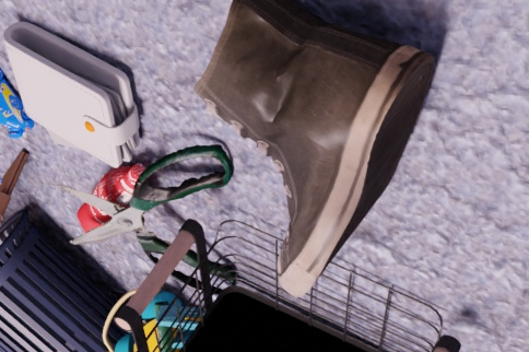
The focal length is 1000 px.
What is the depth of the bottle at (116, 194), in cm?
89.3
